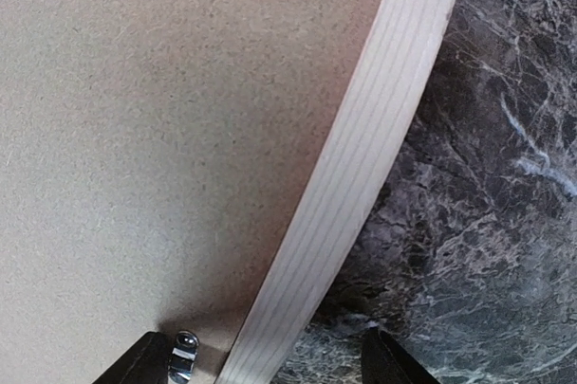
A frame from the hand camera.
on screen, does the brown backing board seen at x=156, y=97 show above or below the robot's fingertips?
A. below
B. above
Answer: B. above
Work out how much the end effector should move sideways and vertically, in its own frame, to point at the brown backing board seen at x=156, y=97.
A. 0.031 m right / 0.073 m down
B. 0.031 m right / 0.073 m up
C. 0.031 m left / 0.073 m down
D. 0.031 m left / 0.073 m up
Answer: D. 0.031 m left / 0.073 m up
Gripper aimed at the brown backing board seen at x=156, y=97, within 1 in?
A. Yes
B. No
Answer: B. No
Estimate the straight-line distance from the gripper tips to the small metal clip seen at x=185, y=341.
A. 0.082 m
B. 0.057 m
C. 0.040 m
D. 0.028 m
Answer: D. 0.028 m
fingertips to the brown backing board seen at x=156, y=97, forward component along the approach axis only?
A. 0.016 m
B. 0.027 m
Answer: B. 0.027 m
